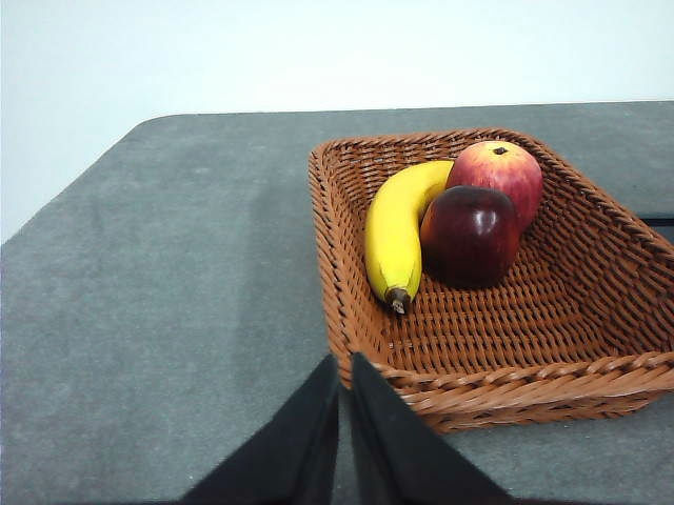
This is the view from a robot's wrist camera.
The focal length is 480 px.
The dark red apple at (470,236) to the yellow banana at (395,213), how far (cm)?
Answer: 6.0
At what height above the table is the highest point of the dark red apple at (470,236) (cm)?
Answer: 7.3
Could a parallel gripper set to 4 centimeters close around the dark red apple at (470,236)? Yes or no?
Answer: no
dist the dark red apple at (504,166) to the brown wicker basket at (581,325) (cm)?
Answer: 11.9
